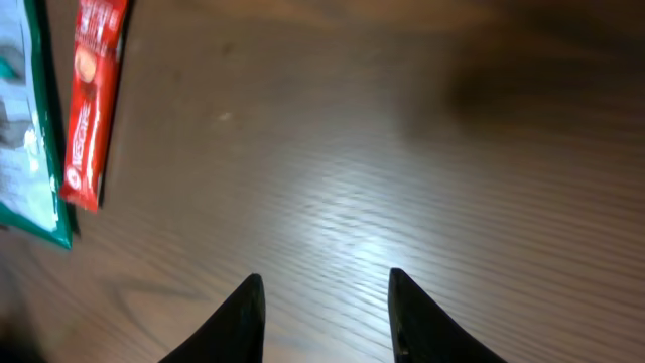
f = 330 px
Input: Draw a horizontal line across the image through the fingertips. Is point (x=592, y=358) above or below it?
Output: below
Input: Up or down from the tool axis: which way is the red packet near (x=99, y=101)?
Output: up
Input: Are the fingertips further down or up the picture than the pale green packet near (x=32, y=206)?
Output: down
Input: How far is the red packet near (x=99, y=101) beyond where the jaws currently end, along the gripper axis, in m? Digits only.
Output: 0.13
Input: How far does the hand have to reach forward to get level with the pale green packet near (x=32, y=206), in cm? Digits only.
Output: 14
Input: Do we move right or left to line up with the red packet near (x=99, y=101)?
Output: left
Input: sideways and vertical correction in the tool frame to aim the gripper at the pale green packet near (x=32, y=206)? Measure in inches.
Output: left by 9, down by 2
